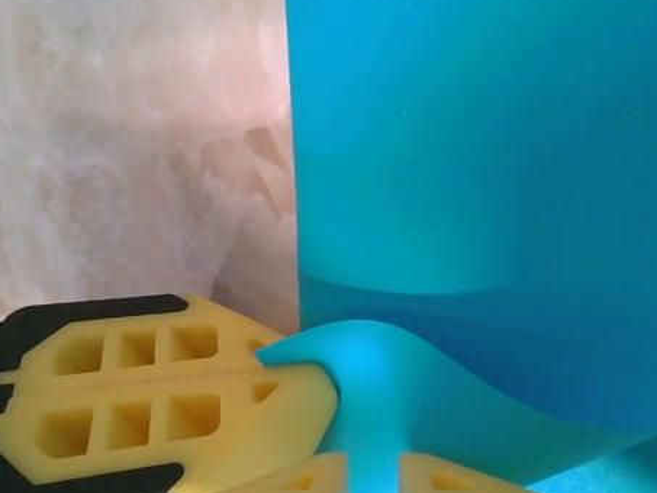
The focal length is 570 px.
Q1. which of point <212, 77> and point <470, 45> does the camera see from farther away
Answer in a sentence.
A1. The more distant is point <212, 77>.

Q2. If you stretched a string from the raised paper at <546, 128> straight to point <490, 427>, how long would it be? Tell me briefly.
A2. Close to 2.1 inches.

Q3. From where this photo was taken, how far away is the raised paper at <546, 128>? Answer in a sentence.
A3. That's 3.4 inches.

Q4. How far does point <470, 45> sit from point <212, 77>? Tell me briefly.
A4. roughly 2.8 inches

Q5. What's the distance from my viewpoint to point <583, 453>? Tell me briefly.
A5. Somewhere near 3.6 inches.

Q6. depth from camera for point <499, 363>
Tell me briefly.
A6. Around 4.0 inches.

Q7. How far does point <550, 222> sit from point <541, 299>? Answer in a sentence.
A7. They're about 0.5 inches apart.

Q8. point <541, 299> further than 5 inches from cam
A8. no

